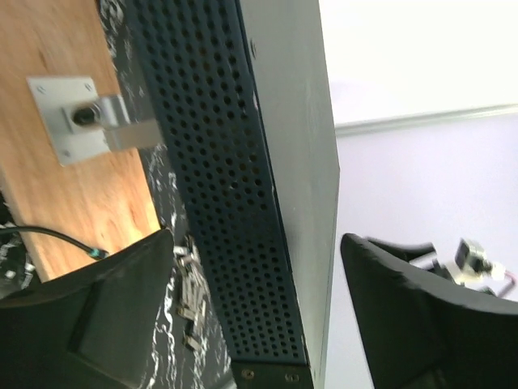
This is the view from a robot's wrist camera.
1. Tell me the sideways offset of the small wooden board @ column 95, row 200 relative to the end effector.
Left 218 millimeters
2. How far does the hand need to go straight ahead to be even with the metal bracket @ column 89, row 125?
220 millimeters
3. Along the gripper's pointing direction, how far is the fingertip plane from the small wooden board?
184 millimeters
4. Should you shift left or right to be lined up with the metal bracket @ column 89, row 125?
Left
